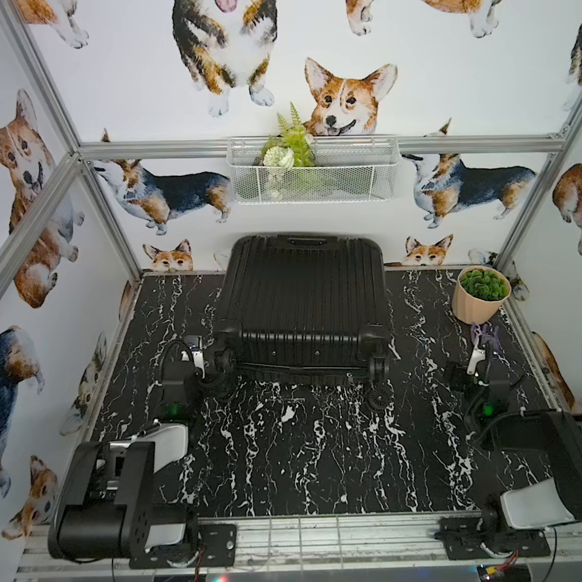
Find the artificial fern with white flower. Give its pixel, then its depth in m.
(279, 158), 0.844 m
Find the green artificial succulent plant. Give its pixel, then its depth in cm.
(484, 284), 104.7 cm
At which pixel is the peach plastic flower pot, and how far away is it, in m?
(471, 310), 1.039 m
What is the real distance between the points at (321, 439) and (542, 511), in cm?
45.3
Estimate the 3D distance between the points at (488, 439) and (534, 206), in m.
0.712
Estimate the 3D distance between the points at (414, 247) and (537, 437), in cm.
77.4
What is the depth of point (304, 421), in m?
0.920
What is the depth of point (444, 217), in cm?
114.9
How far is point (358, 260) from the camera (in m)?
0.960
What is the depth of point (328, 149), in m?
0.933
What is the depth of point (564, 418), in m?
0.504
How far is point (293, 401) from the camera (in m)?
0.948
